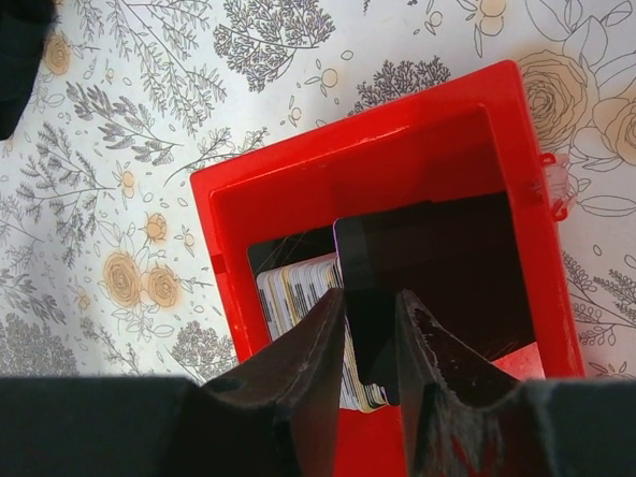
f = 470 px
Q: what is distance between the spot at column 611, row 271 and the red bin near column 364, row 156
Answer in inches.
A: approximately 4.4 inches
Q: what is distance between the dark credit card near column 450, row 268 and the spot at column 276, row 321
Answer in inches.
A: approximately 2.8 inches
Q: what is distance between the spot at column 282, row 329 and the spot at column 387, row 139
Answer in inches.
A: approximately 3.2 inches
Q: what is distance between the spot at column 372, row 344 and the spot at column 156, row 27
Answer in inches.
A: approximately 9.3 inches
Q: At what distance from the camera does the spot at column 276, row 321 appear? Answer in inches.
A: approximately 7.1 inches
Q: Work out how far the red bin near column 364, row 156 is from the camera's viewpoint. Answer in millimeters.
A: approximately 149 millimeters
